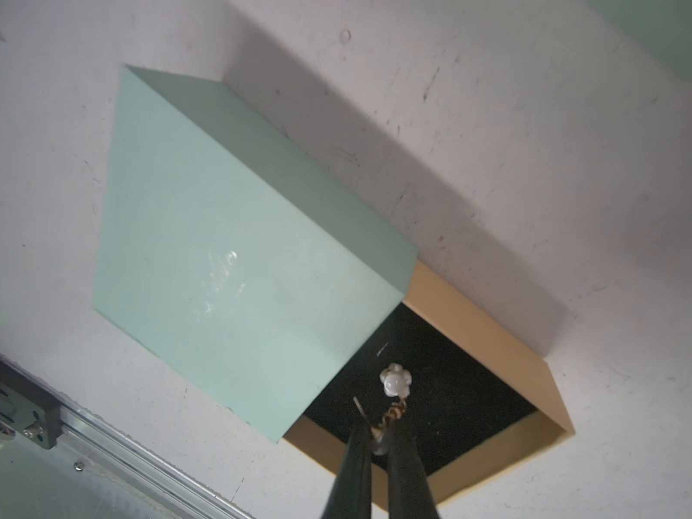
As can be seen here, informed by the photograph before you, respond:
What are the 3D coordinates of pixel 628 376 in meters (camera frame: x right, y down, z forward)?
(0.105, 0.041, 0.105)

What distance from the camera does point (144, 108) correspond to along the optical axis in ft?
0.256

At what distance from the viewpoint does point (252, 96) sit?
0.342ft

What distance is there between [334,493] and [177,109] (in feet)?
0.311

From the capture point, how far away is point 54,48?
12.0 cm

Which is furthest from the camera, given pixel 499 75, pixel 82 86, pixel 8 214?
pixel 8 214

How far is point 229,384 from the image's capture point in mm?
110

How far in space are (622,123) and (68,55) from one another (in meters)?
0.195

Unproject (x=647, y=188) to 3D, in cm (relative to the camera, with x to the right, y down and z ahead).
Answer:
(8.9, -2.0, 8.4)

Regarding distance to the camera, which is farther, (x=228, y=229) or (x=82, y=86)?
(x=82, y=86)

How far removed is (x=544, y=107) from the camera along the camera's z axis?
0.276 feet

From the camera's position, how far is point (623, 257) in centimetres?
9.2

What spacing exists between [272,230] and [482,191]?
69 millimetres

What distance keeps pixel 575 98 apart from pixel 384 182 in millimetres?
58

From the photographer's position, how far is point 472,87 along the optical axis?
0.284ft

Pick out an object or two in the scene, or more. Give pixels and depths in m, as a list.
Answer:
- open drawer [491,346]: 0.096 m

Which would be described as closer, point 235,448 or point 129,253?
point 129,253

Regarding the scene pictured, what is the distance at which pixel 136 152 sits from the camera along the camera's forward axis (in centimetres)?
8.4
